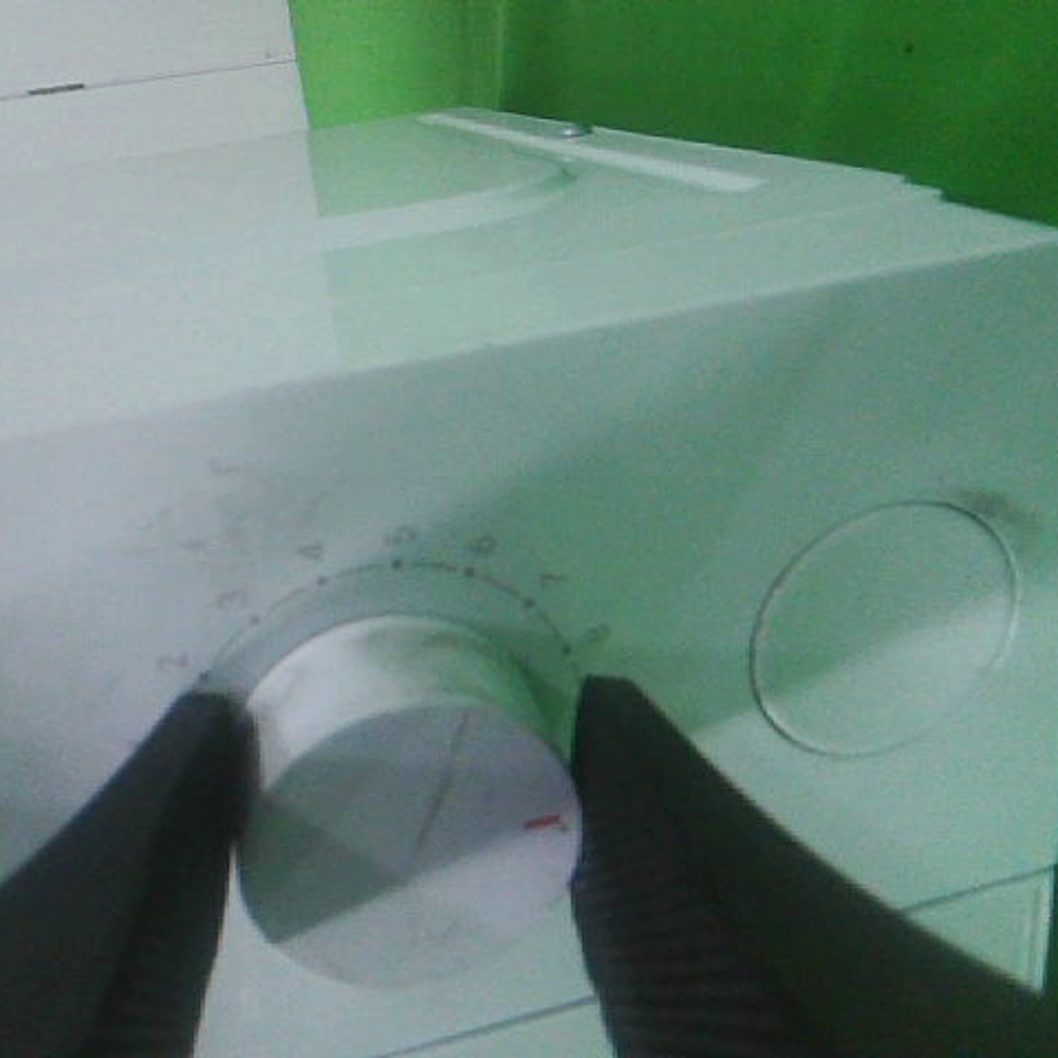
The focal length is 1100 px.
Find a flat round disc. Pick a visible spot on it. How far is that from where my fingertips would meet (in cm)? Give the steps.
Where the fingertips would meet: at (388, 774), depth ≈ 12.0 cm
Flat round disc: at (882, 627), depth ≈ 13.3 cm
Forward = object depth - fingertip depth = 13.3 - 12.0 = 1.3 cm
Right of the fingertips ≈ 5.9 cm
Down from the fingertips ≈ -1.5 cm
Straight-line distance = √(forward² + right² + down²) = √(1.3² + 5.9² + (-1.5)²) = 6.2 cm
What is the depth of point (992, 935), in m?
0.155
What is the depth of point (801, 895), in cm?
8.2
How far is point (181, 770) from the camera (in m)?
0.096
